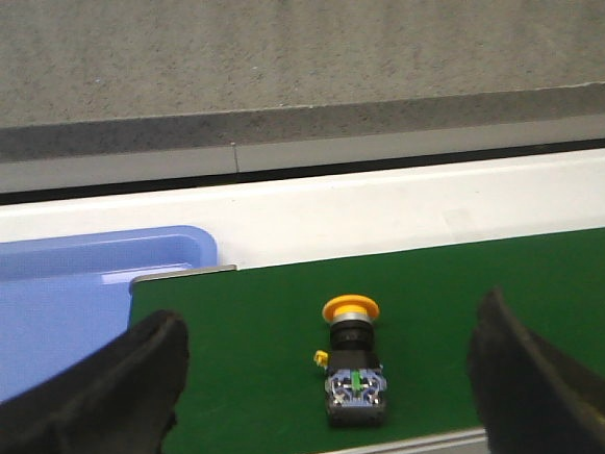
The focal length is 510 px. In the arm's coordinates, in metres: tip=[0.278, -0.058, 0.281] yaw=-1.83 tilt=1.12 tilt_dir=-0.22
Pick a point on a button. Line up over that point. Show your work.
Button: pixel (353, 359)
Going straight down, the gripper lands: below the picture
Error right in the picture ≈ 0.006 m
Error up in the picture ≈ 0.102 m
Picture right, in the arm's axes = (cos(yaw), sin(yaw)) = (cos(-1.83), sin(-1.83)) = (-0.256, -0.967)
Picture up, in the arm's axes = (-sin(yaw), cos(yaw)) = (0.967, -0.256)
Move = error right × picture right + error up × picture up = 0.006 × (-0.256, -0.967) + 0.102 × (0.967, -0.256) = (0.097, -0.032) m
Goal = tip + move = (0.278, -0.058) + (0.097, -0.032) = (0.375, -0.090) m
Distance to move = √(0.097² + (-0.032)²) = 0.102 m
Already lined up (within 0.02 m)? 0.102 ≥ 0.02, so no
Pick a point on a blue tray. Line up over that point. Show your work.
Blue tray: pixel (93, 280)
Going straight down, the gripper lands: below the picture
Error right in the picture ≈ -0.224 m
Error up in the picture ≈ 0.226 m
Picture right, in the arm's axes = (cos(yaw), sin(yaw)) = (cos(-1.83), sin(-1.83)) = (-0.256, -0.967)
Picture up, in the arm's axes = (-sin(yaw), cos(yaw)) = (0.967, -0.256)
Move = error right × picture right + error up × picture up = -0.224 × (-0.256, -0.967) + 0.226 × (0.967, -0.256) = (0.276, 0.159) m
Goal = tip + move = (0.278, -0.058) + (0.276, 0.159) = (0.554, 0.101) m
Distance to move = √(0.276² + 0.159²) = 0.319 m
Already lined up (within 0.02 m)? 0.319 ≥ 0.02, so no
